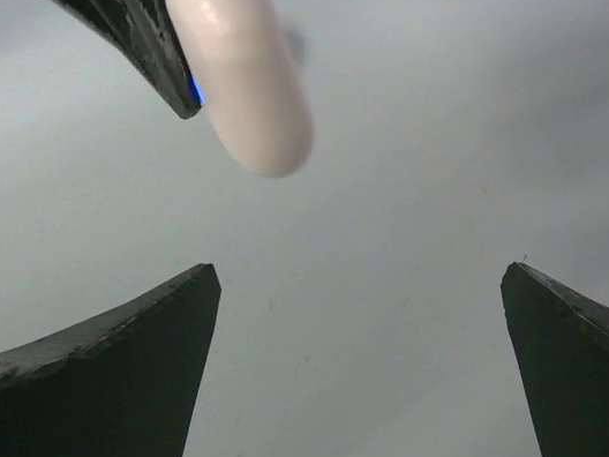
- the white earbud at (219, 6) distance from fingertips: 8 cm
